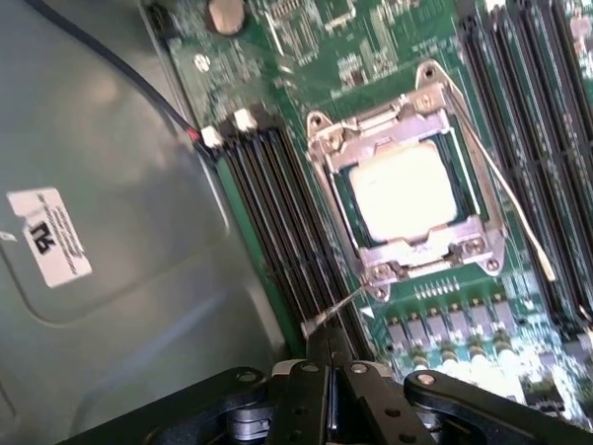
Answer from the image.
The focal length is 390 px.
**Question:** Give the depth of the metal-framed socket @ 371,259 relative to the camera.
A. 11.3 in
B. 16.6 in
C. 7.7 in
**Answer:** C

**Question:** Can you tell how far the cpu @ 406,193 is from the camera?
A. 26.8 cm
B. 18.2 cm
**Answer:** B

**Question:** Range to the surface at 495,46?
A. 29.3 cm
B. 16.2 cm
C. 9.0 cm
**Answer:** B

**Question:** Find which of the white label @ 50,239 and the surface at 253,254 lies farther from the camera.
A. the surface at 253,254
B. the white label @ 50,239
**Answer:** A

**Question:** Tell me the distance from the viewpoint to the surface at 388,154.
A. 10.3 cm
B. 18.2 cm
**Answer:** B

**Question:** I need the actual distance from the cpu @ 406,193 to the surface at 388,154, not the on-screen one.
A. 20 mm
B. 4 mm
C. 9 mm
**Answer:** A

